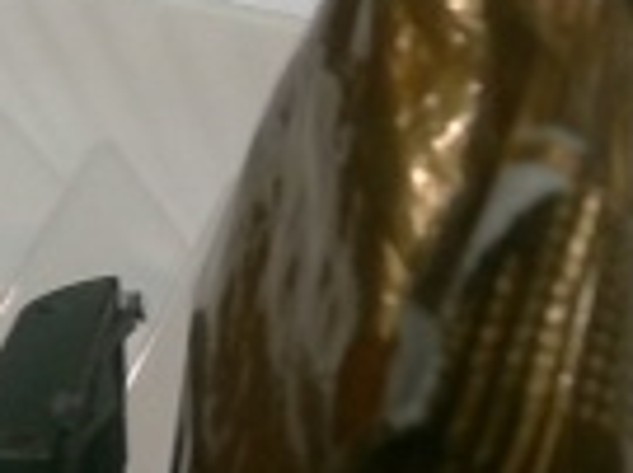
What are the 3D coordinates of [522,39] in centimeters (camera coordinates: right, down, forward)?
(1.1, -1.1, 5.8)

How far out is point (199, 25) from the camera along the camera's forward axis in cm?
16.1

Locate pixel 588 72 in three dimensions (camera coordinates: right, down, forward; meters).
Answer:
(0.015, -0.009, 0.059)

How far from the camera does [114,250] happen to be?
0.639 ft

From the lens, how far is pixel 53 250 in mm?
188

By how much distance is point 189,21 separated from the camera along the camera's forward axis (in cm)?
16.1

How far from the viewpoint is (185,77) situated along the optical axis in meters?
0.171

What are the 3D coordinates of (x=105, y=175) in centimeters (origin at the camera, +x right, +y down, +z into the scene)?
(-4.0, -1.1, 19.0)

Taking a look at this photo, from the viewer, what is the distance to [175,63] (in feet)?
0.558

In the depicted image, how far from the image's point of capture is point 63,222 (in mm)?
187

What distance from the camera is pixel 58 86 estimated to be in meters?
0.190

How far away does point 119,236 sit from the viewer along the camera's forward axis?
0.640 feet
